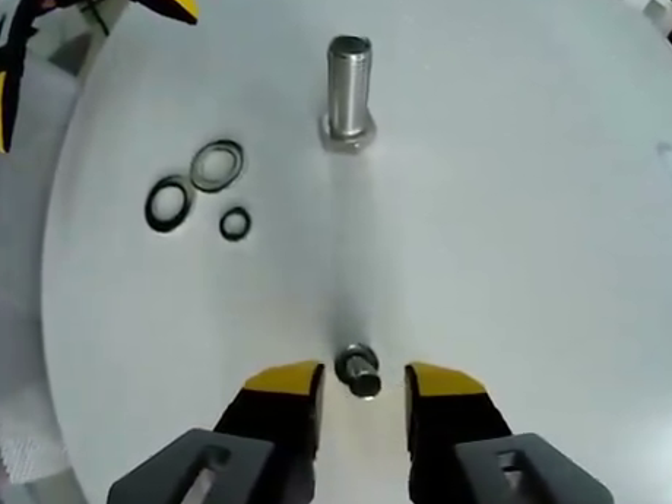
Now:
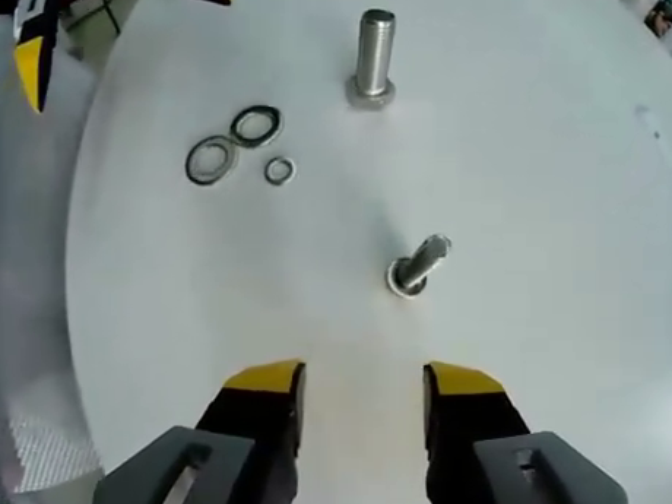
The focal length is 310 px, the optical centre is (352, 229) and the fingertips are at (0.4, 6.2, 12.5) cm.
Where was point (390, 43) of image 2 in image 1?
[367, 78]
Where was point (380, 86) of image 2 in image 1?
[356, 127]
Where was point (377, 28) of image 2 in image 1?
[349, 62]
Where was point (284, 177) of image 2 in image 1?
[240, 233]
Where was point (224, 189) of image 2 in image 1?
[180, 238]
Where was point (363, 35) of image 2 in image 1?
[332, 70]
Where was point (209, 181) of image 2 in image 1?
[167, 227]
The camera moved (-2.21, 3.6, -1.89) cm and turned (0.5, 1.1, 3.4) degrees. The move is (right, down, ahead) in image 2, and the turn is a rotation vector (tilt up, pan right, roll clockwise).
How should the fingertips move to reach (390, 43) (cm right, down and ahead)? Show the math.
Match in image 1: (367, 78)
Lens distortion: too large to triangulate
Depth: about 15.1 cm
Right of the camera: about 2.2 cm
Down from the camera: about -10.5 cm
Offset = (right, down, depth) - fingertips = (2.2, -10.5, 15.1) - (0.4, 6.2, 12.5) = (1.8, -16.7, 2.6) cm
Is that point where the fingertips would close? no
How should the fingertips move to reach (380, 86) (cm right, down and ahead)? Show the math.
Match in image 1: (356, 127)
Lens distortion: too large to triangulate
Depth: about 18.1 cm
Right of the camera: about 1.8 cm
Down from the camera: about -9.0 cm
Offset = (right, down, depth) - fingertips = (1.8, -9.0, 18.1) - (0.4, 6.2, 12.5) = (1.4, -15.2, 5.6) cm
Is that point where the fingertips would close? no
